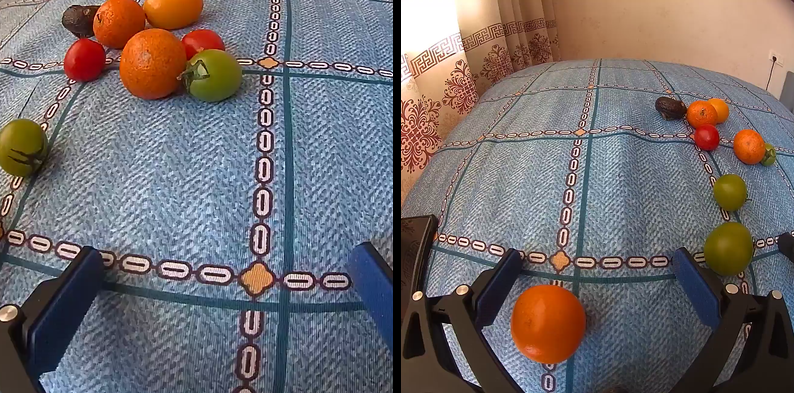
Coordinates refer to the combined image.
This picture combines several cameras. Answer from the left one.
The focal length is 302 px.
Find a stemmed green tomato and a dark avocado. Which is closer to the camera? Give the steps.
Stemmed green tomato: at (213, 75), depth ≈ 14.2 cm
Dark avocado: at (80, 19), depth ≈ 18.8 cm
Depths: 14.2 < 18.8
Closer to the camera: stemmed green tomato
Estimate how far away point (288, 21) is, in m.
0.209
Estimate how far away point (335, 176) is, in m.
0.129
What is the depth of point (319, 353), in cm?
8.6
